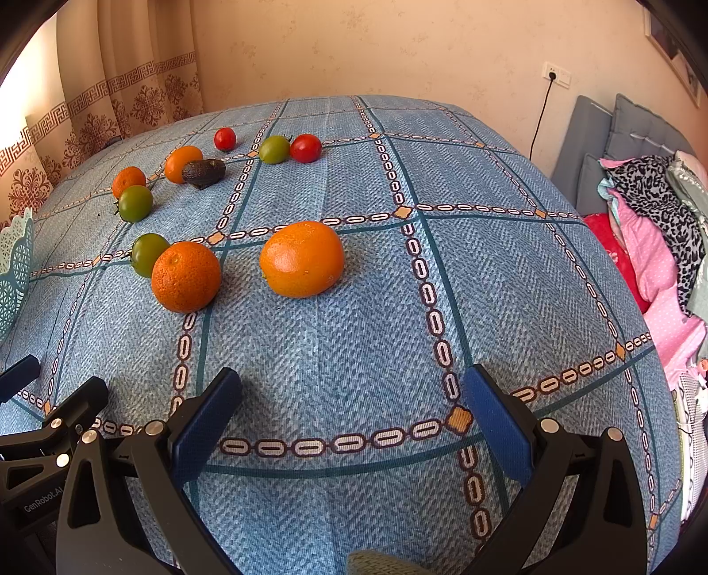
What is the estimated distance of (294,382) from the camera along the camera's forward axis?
0.109 metres

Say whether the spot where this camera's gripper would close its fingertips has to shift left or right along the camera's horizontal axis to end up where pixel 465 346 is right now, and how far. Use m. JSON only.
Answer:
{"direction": "right", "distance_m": 0.051}

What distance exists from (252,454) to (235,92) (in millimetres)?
1186

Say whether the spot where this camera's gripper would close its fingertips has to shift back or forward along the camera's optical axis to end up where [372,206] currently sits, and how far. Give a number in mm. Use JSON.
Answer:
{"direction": "forward", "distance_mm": 50}

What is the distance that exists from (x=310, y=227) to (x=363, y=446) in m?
0.096

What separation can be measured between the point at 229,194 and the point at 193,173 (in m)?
0.040

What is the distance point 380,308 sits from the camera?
0.426 feet

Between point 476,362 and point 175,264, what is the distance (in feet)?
0.483

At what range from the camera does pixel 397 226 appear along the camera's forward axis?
164mm

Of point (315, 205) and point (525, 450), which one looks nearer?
point (525, 450)

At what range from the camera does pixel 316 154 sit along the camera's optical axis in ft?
0.712

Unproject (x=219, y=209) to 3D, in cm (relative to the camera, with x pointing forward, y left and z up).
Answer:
(18.4, 10.0, 6.3)

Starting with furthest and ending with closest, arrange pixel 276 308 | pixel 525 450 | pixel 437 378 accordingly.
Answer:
pixel 276 308 → pixel 437 378 → pixel 525 450

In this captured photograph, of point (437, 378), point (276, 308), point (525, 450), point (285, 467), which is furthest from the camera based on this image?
point (276, 308)

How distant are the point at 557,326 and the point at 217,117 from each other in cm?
52.2

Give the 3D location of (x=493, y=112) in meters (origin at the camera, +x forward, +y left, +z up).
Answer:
(0.866, -0.611, 0.770)

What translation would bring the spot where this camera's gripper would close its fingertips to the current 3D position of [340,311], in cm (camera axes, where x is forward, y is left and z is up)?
(0.0, 0.6, 2.7)

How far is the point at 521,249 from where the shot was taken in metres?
0.148

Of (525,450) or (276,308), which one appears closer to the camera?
(525,450)

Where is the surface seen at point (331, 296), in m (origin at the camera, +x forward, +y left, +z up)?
(0.134, 0.010, -0.002)

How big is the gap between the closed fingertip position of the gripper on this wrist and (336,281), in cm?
4.4

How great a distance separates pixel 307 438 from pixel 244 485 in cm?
3.4

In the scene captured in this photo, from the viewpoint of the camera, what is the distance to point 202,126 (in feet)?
1.056

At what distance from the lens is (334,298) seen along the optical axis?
13.3 cm

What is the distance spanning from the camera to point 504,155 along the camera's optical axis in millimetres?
248

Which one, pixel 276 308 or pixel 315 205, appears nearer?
pixel 276 308

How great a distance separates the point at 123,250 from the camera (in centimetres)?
15.8
